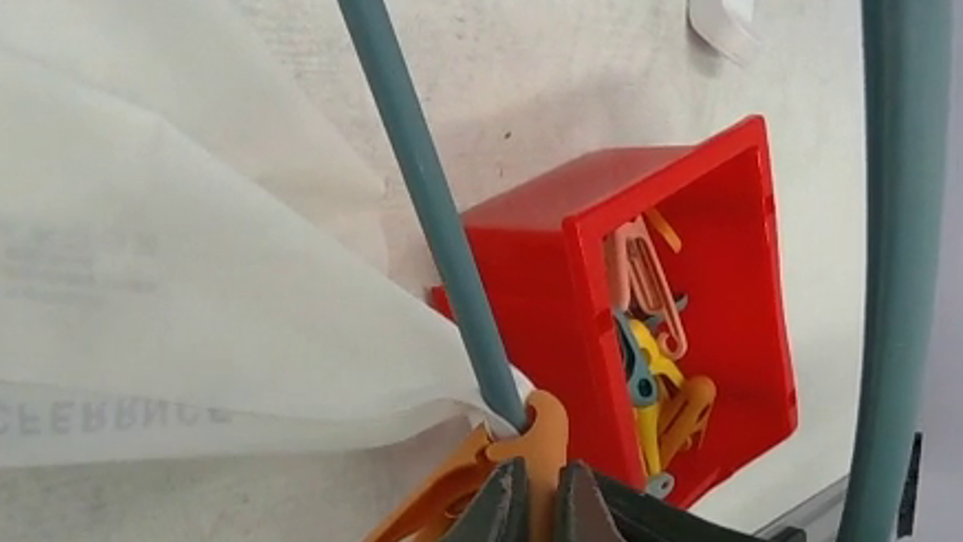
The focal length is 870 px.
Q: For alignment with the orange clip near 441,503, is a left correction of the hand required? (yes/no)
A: yes
